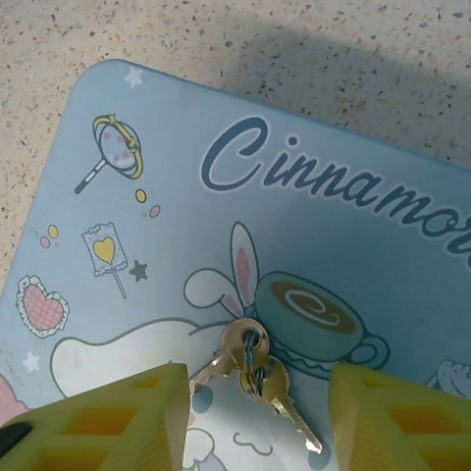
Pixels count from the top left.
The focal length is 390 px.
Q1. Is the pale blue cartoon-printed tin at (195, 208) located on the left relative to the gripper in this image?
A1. yes

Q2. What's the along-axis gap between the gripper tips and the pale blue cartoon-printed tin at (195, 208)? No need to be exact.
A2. about 3 centimeters

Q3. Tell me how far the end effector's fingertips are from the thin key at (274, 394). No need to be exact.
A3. about 1 centimeter

